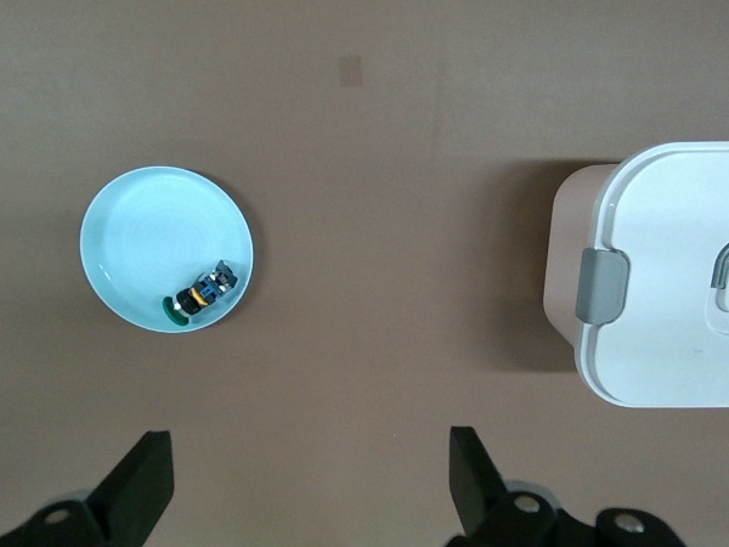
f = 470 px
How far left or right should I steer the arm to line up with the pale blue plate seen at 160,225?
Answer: 0.193m to the left
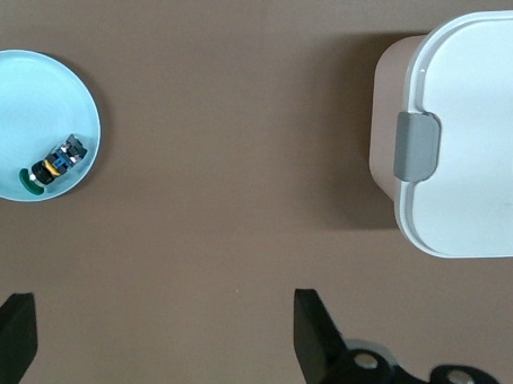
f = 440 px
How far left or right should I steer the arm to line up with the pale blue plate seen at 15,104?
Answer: 0.209m to the left
